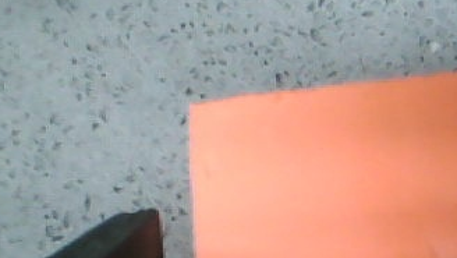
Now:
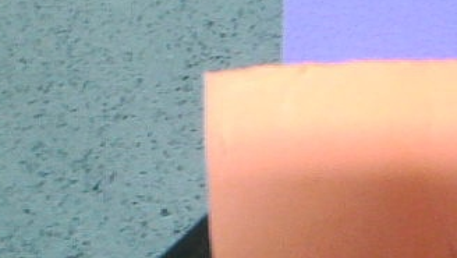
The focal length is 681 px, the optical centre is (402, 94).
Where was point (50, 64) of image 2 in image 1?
out of view
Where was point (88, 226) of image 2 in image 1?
out of view
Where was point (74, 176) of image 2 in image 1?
out of view
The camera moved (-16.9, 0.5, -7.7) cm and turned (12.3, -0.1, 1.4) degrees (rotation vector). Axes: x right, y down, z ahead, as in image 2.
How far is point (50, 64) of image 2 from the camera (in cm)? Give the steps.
In image 1: out of view, so can't triangulate
Estimated depth ≈ 27.6 cm
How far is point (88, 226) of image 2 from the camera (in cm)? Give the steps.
In image 1: out of view, so can't triangulate
Estimated depth ≈ 24.2 cm
